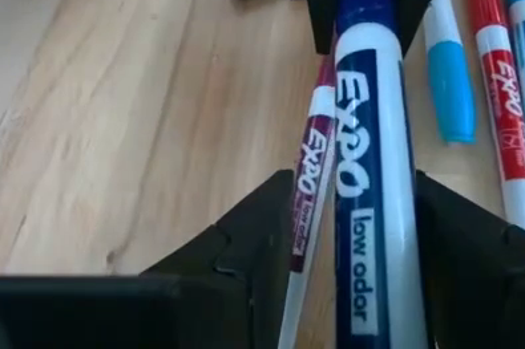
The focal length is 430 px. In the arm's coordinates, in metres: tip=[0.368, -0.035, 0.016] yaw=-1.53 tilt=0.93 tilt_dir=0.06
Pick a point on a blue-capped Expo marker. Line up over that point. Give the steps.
Blue-capped Expo marker: pixel (364, 154)
Spot straight below the gripper: (350, 191)
Offset right in the image ≈ 0.002 m
Offset up in the image ≈ -0.003 m
Image right, in the arm's axes = (cos(yaw), sin(yaw)) = (cos(-1.53), sin(-1.53)) = (0.041, -0.999)
Image up, in the arm's axes = (-sin(yaw), cos(yaw)) = (0.999, 0.041)
Move = offset right × image right + offset up × image up = 0.002 × (0.041, -0.999) + (-0.003) × (0.999, 0.041) = (-0.003, -0.002) m
Target = tip + move = (0.368, -0.035) + (-0.003, -0.002) = (0.365, -0.037) m
Length of the move = √((-0.003)² + (-0.002)²) = 0.004 m
Lined up before moving (within 0.02 m)? 0.004 < 0.02, so yes
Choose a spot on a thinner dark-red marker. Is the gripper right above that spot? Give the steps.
Thinner dark-red marker: pixel (311, 158)
Spot straight below the gripper: (350, 191)
Offset right in the image ≈ -0.010 m
Offset up in the image ≈ 0.016 m
Image right, in the arm's axes = (cos(yaw), sin(yaw)) = (cos(-1.53), sin(-1.53)) = (0.041, -0.999)
Image up, in the arm's axes = (-sin(yaw), cos(yaw)) = (0.999, 0.041)
Move = offset right × image right + offset up × image up = -0.010 × (0.041, -0.999) + 0.016 × (0.999, 0.041) = (0.016, 0.011) m
Target = tip + move = (0.368, -0.035) + (0.016, 0.011) = (0.384, -0.024) m
Length of the move = √(0.016² + 0.011²) = 0.019 m
Lined up (within 0.02 m)? 0.019 < 0.02, so yes
